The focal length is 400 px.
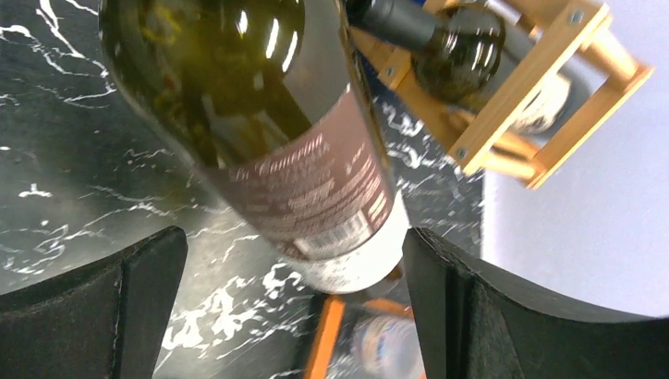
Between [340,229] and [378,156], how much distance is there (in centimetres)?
3.2

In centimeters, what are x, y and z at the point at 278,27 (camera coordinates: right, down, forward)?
(-1.4, -4.0, 9.8)

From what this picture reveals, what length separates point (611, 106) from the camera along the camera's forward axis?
0.330 meters

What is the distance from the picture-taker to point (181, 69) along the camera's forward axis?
0.097 metres

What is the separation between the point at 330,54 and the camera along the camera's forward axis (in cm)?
11.5

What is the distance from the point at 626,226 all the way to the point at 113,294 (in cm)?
61.3

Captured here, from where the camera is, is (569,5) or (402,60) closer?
(569,5)

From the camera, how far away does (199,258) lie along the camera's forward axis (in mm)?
316

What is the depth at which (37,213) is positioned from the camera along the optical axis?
24.3cm

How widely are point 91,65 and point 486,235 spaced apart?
569 millimetres

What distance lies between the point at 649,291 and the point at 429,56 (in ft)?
1.493

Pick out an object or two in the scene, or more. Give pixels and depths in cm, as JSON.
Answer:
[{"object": "orange-brown wooden lattice rack", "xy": [524, 91], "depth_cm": 26.0}]

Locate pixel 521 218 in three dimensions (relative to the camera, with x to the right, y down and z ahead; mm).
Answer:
(284, 44, 621)

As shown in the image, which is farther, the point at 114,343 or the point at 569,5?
the point at 569,5

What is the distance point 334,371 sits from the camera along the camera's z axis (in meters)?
0.411

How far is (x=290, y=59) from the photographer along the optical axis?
0.103 m

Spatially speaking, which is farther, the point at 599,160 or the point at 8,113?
the point at 599,160

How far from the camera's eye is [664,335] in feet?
0.154
